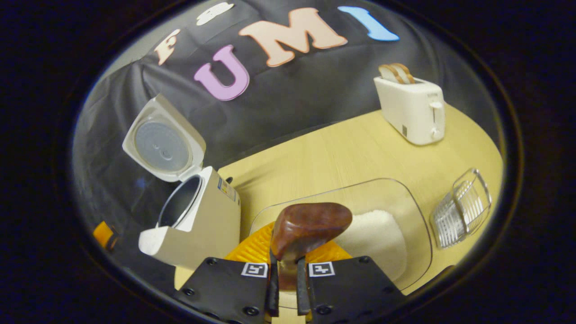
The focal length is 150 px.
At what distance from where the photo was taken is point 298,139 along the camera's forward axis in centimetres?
55.2

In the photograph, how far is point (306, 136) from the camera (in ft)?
1.779

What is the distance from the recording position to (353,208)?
23.6 centimetres

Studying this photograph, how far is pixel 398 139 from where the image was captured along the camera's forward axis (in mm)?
297

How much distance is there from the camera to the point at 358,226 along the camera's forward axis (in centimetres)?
20.0

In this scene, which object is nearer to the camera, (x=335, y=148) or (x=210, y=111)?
(x=335, y=148)

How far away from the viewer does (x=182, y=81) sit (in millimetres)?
412

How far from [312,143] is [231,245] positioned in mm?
415

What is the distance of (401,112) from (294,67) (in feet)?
1.381

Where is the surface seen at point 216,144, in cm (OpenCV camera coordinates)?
(-35.4, -11.9, 65.4)

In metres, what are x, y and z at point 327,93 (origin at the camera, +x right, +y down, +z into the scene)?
(0.160, -0.322, 0.487)

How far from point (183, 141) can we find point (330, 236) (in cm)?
33.5

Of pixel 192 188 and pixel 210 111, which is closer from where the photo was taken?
pixel 192 188

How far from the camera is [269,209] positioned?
33.7 cm

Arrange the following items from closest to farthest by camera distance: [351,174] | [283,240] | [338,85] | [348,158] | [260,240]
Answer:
[283,240] < [260,240] < [351,174] < [348,158] < [338,85]

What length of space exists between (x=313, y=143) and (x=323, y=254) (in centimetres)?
43.0

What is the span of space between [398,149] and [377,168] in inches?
3.59

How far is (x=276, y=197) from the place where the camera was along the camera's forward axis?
0.361 metres

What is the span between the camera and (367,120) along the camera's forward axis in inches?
16.73

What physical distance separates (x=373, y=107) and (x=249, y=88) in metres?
0.522

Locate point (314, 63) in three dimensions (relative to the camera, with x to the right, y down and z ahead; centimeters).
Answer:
(10.4, -43.8, 40.6)

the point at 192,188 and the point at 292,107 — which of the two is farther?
the point at 292,107

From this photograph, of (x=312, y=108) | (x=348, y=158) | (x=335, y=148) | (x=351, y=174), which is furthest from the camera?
(x=312, y=108)
